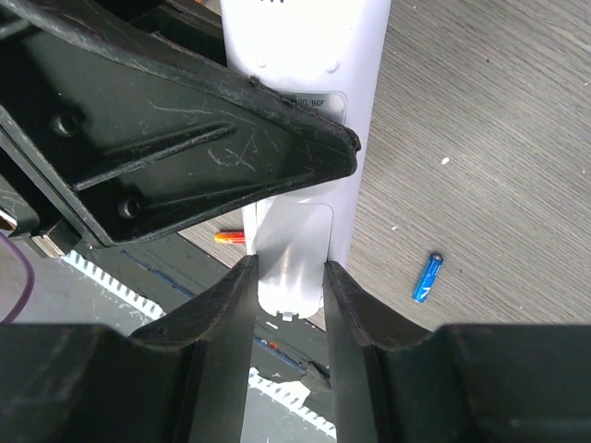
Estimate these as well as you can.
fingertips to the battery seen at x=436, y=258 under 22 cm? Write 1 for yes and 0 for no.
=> 1
